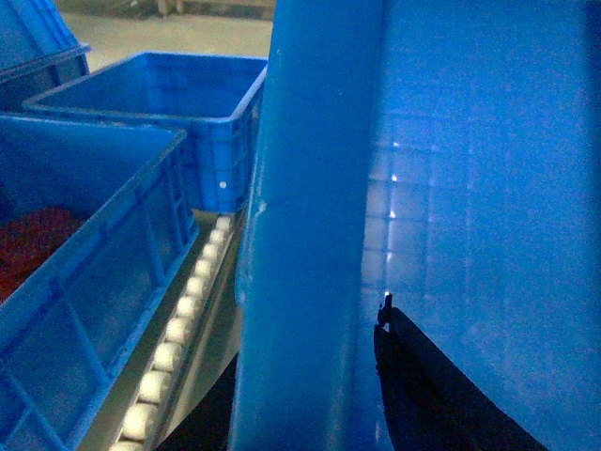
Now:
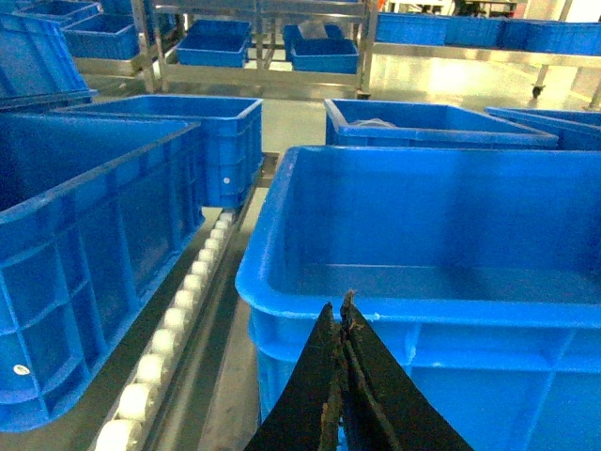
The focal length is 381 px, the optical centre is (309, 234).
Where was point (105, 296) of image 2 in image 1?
[62, 398]
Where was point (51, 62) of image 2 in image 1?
[31, 17]
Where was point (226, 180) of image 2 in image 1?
[223, 185]
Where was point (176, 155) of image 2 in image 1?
[153, 188]
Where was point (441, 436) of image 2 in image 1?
on the gripper
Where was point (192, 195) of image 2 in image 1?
[180, 215]
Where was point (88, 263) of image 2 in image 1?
[31, 387]
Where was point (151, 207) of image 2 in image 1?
[122, 265]
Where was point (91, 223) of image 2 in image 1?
[30, 344]
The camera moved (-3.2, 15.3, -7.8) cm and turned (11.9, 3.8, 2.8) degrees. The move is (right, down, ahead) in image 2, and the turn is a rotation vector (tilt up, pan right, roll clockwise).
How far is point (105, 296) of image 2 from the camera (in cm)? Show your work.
In image 1: (62, 398)
Lens distortion: small
Without the rotation = (62, 398) rotated by (-11.9, -3.8, -2.8) degrees = (0, 530)
Parallax in y = 530 − 296 = 234 px
Pixels from centre = 530 − 234 = 296 px
Depth = (focal length × move down − pixels from centre × move ahead) ÷ parallax = (381 × 15.3 − 296 × (-7.8)) ÷ 234 = (5829.3 − (-2308.8)) ÷ 234 = 8138.1 ÷ 234 = 34.8 cm
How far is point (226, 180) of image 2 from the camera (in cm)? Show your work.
In image 1: (223, 185)
Lens distortion: small
Without the rotation = (223, 185) rotated by (-11.9, -3.8, -2.8) degrees = (196, 269)
Parallax in y = 269 − 180 = 89 px
Pixels from centre = 269 − 234 = 35 px
Depth = (focal length × move down − pixels from centre × move ahead) ÷ parallax = (381 × 15.3 − 35 × (-7.8)) ÷ 89 = (5829.3 − (-273)) ÷ 89 = 6102.3 ÷ 89 = 68.6 cm
